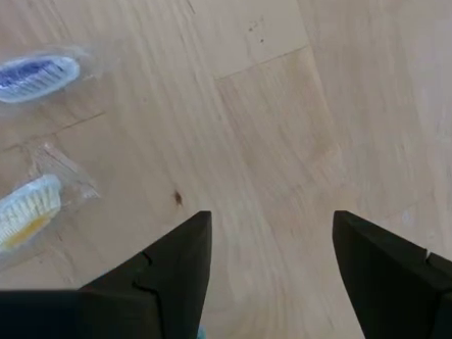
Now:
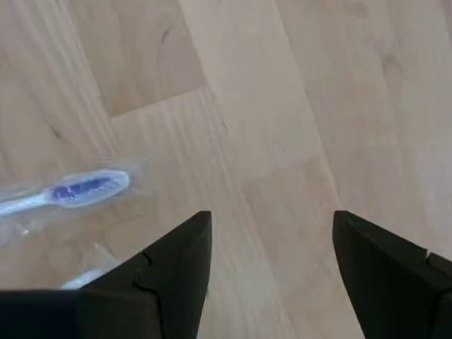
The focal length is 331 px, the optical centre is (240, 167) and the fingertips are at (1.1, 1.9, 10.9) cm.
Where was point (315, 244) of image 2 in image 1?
[298, 151]
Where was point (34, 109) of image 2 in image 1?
out of view
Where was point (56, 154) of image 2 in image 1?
out of view
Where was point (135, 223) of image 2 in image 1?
[91, 122]
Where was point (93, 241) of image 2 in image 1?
[44, 143]
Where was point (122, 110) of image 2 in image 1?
out of view
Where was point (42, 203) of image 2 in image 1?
out of view
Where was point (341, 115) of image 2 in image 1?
out of view
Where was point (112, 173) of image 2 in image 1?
[58, 61]
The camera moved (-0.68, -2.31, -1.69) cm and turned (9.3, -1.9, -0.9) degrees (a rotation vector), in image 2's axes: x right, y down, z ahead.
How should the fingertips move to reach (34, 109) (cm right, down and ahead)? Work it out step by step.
In image 1: out of view, so can't triangulate
Depth ≈ 14.1 cm
Right of the camera = (x - centre x) * depth / focal length = (34 - 240) * 14.1 / 331 = -8.8 cm
Down from the camera = (y - centre y) * depth / focal length = (109 - 167) * 14.1 / 331 = -2.5 cm
Offset = (right, down, depth) - fingertips = (-8.8, -2.5, 14.1) - (1.1, 1.9, 10.9) = (-9.9, -4.4, 3.2) cm
Between the fingers? no
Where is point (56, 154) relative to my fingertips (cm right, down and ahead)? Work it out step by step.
In image 1: out of view, so can't triangulate
Depth ≈ 14.4 cm
Right of the camera = (x - centre x) * depth / focal length = (56 - 240) * 14.4 / 331 = -8.0 cm
Down from the camera = (y - centre y) * depth / focal length = (154 - 167) * 14.4 / 331 = -0.6 cm
Offset = (right, down, depth) - fingertips = (-8.0, -0.6, 14.4) - (1.1, 1.9, 10.9) = (-9.1, -2.5, 3.5) cm
Between the fingers? no
